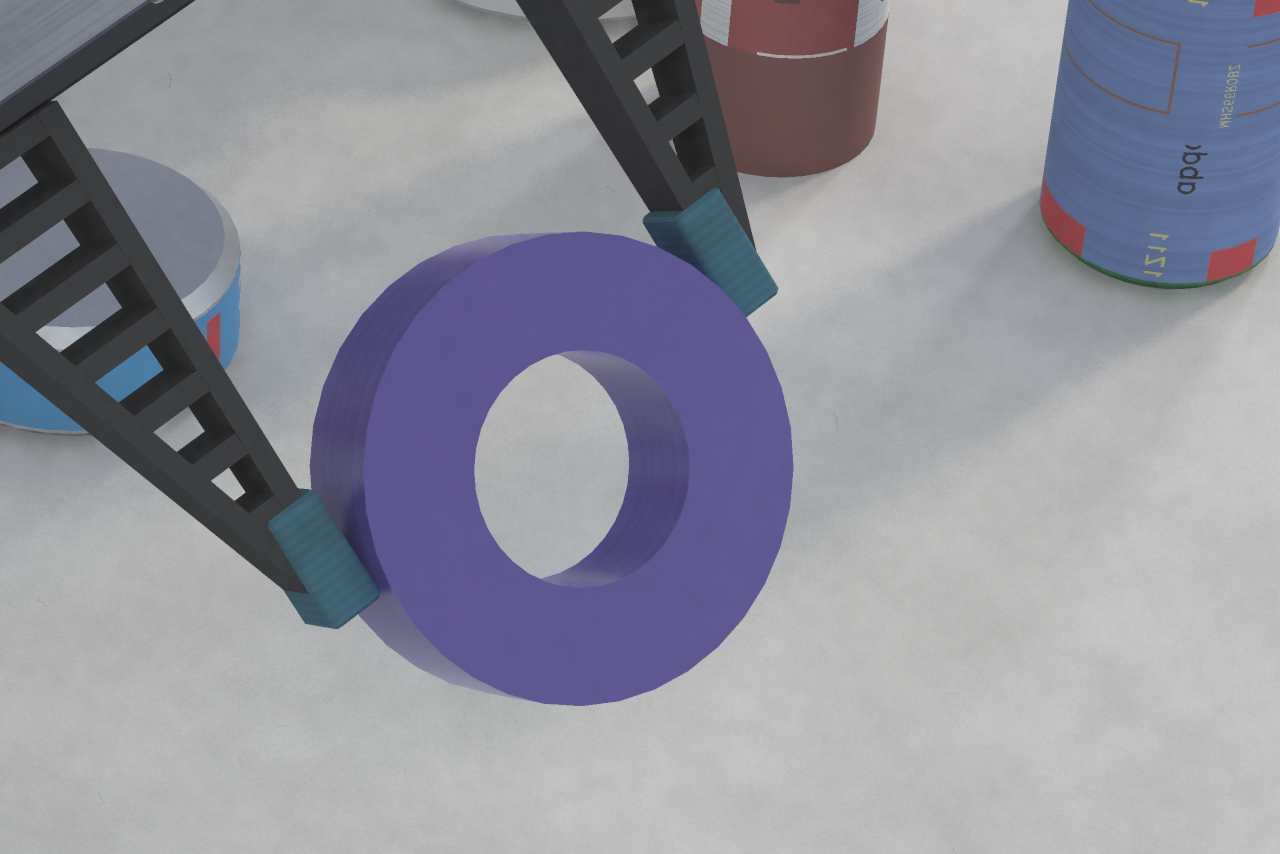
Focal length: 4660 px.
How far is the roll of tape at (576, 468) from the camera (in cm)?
64.8
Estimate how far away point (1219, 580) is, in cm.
117.1
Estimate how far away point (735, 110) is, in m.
1.282
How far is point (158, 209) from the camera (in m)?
1.205
